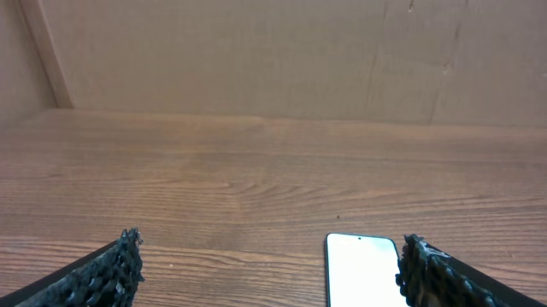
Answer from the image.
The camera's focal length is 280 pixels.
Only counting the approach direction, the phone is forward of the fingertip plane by 15 centimeters.
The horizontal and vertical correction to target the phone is 9 centimeters to the right and 15 centimeters down.
